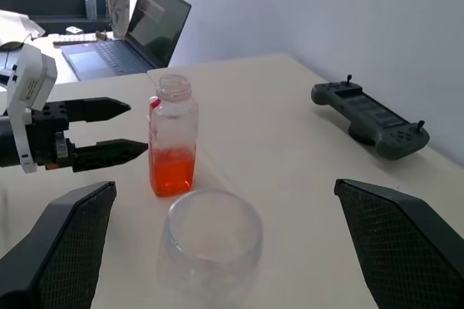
Side to side, the width of the bottle located at (175, 108) is about six centimetres.
